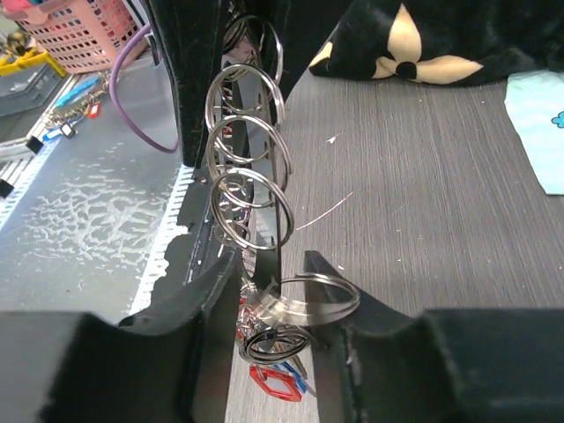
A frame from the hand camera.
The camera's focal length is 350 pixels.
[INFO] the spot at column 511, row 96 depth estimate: 0.410 metres.
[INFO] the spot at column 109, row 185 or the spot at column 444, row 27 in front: The spot at column 444, row 27.
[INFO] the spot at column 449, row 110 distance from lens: 0.432 metres.
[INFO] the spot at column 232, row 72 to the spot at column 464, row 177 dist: 0.360 metres.
